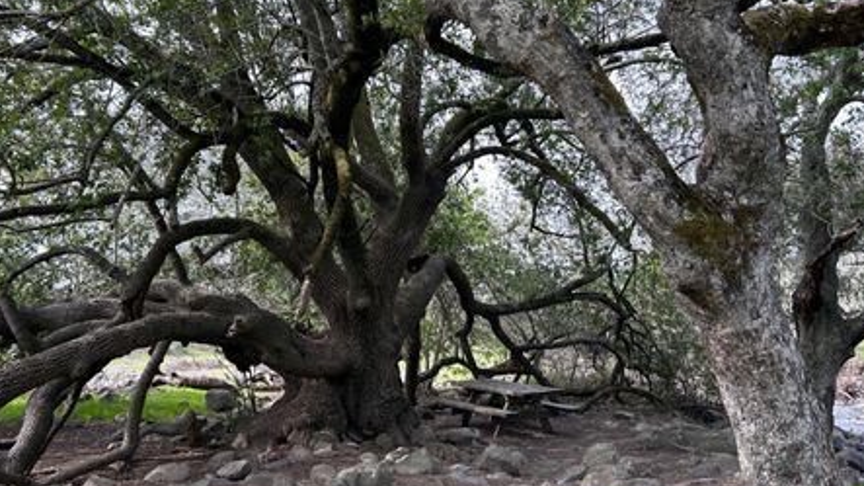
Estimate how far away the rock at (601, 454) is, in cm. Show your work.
Edges: (582, 458), (619, 451)
True size ≈ 37.3 cm
Size in the image = √((619 - 582)² + (458 - 451)²) = 38 px
Focal length ≈ 870 px
Distance = focal length · true size / size in the image = 870 · 37.3 / 38 = 854.0 cm
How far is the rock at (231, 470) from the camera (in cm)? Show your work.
Edges: (215, 473), (251, 468)
True size ≈ 35.6 cm
Size in the image = √((251 - 215)² + (473 - 468)²) = 36 px
Distance = focal length · true size / size in the image = 870 · 35.6 / 36 = 860.3 cm
